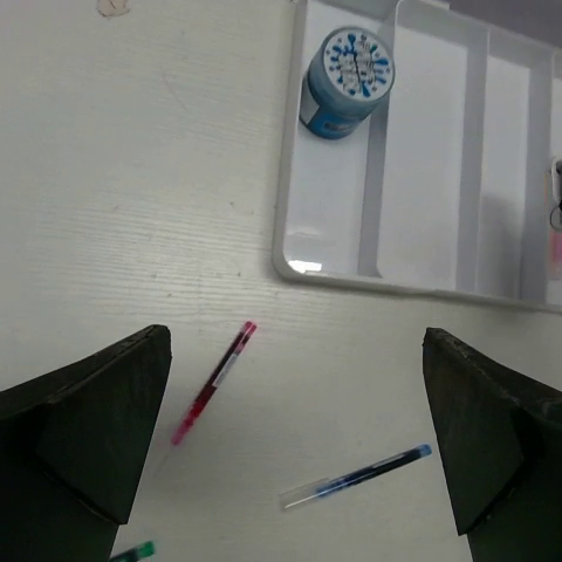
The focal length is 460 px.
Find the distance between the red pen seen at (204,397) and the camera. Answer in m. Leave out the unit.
0.363
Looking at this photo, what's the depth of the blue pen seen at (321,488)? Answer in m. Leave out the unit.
0.388
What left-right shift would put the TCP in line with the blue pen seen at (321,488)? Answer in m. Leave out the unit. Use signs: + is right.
0.014
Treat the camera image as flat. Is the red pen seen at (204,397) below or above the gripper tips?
below
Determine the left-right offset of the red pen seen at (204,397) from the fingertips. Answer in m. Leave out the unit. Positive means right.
-0.079
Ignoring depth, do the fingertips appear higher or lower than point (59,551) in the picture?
higher
